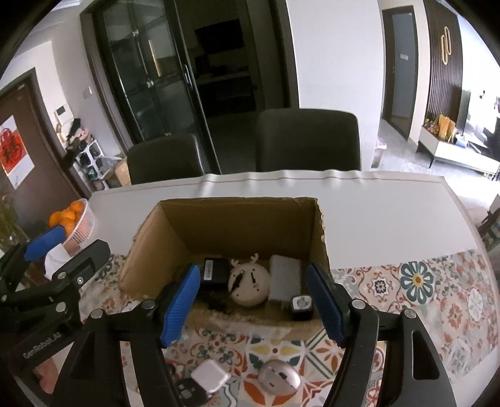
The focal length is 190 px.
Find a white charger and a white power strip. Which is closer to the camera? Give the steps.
White charger: pixel (208, 378), depth ~ 19.4 cm
White power strip: pixel (284, 276), depth ~ 27.8 cm
Compare the depths: 19.4 < 27.8
Answer: white charger
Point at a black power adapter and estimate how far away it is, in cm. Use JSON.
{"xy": [213, 271], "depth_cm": 30.1}
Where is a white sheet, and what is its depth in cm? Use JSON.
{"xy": [374, 212], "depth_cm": 37.7}
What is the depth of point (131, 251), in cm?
21.4
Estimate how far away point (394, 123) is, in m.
2.339
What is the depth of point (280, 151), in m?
0.651
